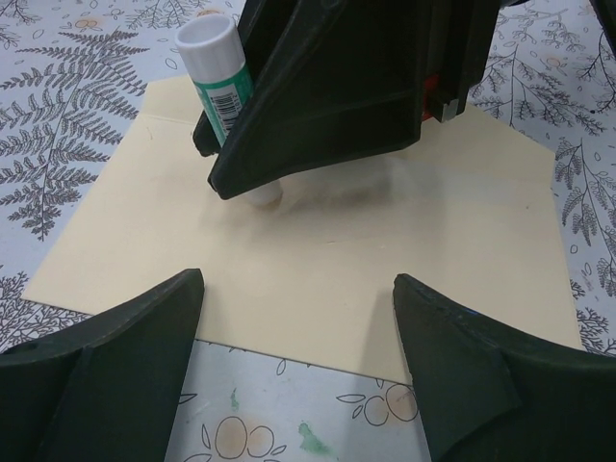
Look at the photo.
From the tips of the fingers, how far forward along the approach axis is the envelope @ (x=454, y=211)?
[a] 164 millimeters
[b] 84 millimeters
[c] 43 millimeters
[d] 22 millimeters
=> [c] 43 millimeters
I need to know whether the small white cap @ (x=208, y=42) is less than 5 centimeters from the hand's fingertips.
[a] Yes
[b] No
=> [b] No
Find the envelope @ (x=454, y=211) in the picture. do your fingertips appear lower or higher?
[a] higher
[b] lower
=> [b] lower
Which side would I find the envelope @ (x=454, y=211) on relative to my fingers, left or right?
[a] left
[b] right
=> [b] right
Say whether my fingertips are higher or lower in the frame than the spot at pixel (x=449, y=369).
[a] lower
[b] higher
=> [b] higher
